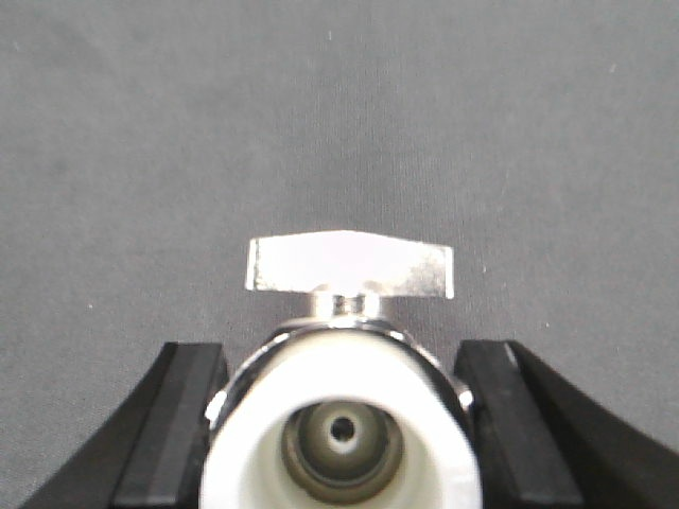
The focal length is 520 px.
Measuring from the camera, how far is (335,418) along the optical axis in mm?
119

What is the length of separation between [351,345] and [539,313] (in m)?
0.265

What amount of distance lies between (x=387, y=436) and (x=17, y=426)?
11.24 inches

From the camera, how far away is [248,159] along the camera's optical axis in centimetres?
37.6

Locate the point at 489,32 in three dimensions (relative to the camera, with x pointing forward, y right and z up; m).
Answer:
(0.417, 0.119, 0.162)

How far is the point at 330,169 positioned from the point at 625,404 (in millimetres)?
235

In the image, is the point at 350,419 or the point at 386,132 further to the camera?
the point at 386,132

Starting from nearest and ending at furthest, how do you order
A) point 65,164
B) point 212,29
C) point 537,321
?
point 537,321 < point 65,164 < point 212,29

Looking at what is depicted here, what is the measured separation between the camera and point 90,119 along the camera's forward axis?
1.284 feet

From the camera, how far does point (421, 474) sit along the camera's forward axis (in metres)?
0.103

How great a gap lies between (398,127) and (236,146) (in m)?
0.119

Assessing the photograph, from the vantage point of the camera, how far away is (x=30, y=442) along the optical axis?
307 millimetres

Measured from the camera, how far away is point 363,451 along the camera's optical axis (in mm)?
117

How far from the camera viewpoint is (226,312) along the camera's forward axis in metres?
0.334

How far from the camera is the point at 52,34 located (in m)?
0.425

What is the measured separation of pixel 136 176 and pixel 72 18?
166 mm

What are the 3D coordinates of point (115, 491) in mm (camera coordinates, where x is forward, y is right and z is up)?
(72, -30, -35)

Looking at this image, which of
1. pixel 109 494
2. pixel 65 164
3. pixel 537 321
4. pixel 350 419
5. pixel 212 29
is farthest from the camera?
pixel 212 29

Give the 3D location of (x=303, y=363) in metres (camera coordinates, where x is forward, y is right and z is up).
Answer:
(0.093, -0.006, -0.022)

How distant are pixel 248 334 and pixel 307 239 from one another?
213 millimetres

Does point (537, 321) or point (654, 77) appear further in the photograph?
point (654, 77)

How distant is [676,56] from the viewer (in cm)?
40.4
